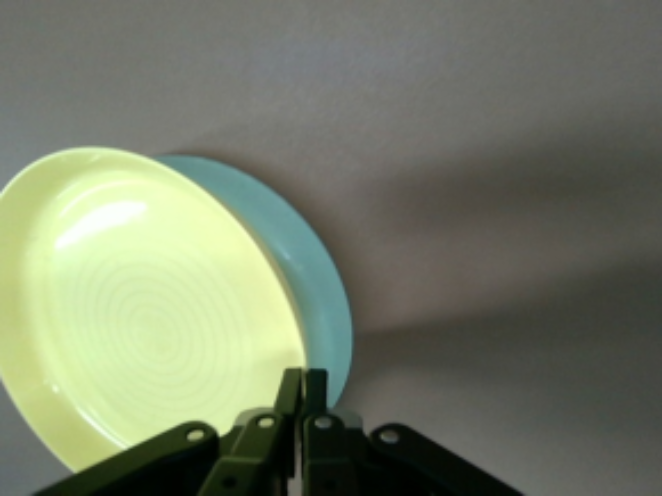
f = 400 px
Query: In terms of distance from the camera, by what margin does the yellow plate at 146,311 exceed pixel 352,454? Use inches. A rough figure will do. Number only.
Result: 3
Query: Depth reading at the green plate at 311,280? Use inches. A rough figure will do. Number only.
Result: 7
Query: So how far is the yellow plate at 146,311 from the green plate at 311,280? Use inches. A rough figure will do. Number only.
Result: 3
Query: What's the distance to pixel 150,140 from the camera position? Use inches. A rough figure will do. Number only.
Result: 8
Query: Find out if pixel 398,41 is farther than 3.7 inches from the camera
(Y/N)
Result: Y
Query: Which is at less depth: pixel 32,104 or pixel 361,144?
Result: pixel 361,144
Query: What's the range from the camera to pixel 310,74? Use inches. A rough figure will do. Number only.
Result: 7
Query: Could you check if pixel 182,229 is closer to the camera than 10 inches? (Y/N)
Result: Y
